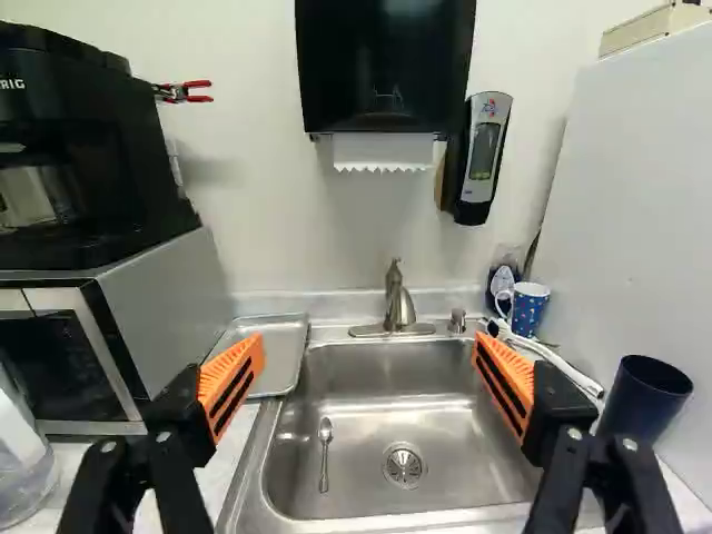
Is point (441,87) more in the foreground than point (463,203)?
A: No
B: Yes
=> B: Yes
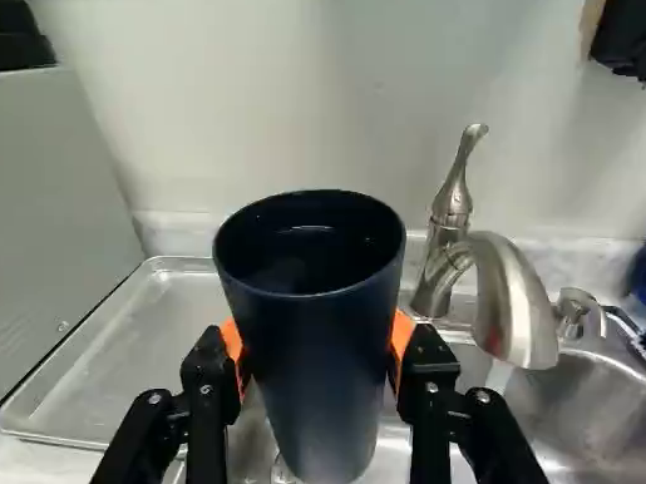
Is point (109,147) more in the foreground than point (331,55)?
A: No
B: Yes
=> A: No
